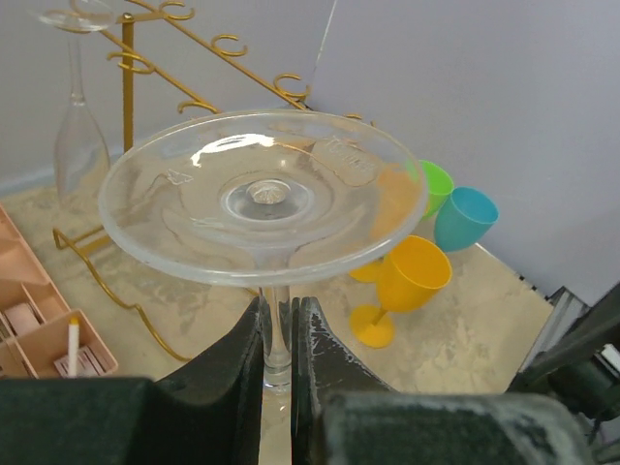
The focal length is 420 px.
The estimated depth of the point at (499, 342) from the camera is 692mm.
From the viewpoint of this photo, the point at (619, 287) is 240mm away.
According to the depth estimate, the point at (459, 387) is 611mm from the camera.
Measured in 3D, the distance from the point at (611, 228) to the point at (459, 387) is 400mm.
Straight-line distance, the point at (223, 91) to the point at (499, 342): 692mm.
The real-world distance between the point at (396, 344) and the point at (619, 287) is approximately 417mm.
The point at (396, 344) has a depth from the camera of 630mm.
